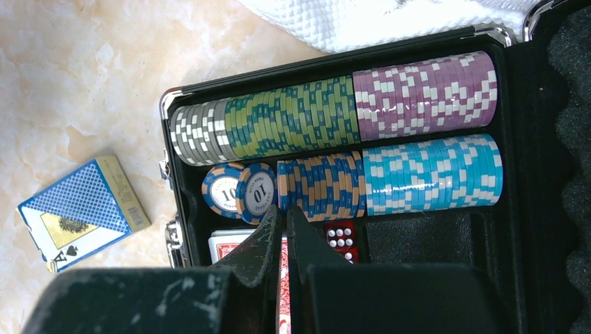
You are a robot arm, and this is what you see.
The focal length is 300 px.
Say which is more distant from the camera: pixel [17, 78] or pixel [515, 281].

The more distant is pixel [17, 78].

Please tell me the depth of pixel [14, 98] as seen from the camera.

That's 25.9 centimeters.

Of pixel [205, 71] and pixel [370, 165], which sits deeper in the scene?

Pixel [205, 71] is farther.

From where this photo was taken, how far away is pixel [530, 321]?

About 16.0 centimeters from the camera.

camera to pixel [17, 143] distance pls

Roughly 26.4 centimeters.

